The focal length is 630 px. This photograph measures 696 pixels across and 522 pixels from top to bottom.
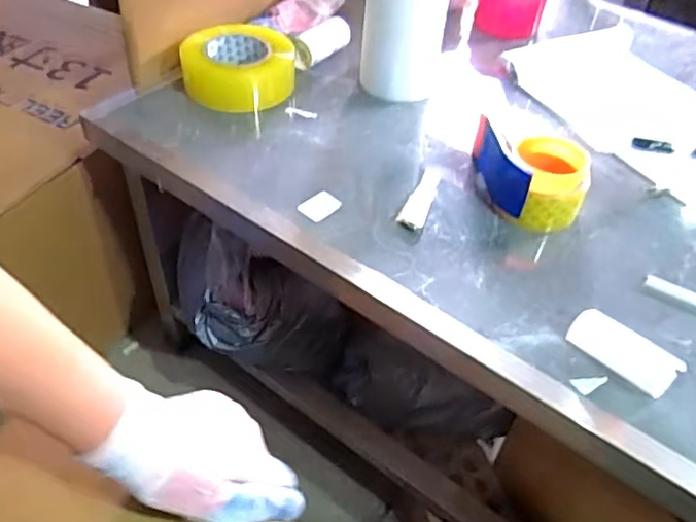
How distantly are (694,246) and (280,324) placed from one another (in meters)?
0.48

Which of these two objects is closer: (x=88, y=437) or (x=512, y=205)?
(x=88, y=437)

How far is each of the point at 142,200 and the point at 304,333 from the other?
0.939 feet

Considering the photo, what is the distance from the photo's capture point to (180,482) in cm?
38.6

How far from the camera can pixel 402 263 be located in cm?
61.1

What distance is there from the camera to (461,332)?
55.5 cm

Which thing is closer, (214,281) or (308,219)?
(308,219)

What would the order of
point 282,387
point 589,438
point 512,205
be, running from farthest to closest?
1. point 282,387
2. point 512,205
3. point 589,438

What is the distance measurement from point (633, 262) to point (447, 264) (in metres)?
0.19

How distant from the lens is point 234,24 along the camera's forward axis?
824 mm

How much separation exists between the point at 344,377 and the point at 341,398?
0.109 feet

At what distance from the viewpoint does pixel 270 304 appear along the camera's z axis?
79.5 centimetres

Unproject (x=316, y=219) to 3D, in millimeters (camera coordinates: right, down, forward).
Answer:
(-32, -42, 649)

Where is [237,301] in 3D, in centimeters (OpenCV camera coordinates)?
(-13.9, 5.1, 79.4)

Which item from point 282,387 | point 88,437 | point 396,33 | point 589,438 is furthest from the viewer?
point 282,387

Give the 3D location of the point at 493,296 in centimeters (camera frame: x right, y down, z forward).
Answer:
(13.6, 3.3, 58.9)

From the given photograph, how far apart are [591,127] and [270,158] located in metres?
0.39

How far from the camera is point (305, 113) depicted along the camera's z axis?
779mm

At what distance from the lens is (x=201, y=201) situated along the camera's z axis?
66.9 cm

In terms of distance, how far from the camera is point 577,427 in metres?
0.50

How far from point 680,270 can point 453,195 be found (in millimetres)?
239

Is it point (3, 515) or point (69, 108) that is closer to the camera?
point (3, 515)

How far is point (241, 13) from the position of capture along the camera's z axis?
2.761 feet
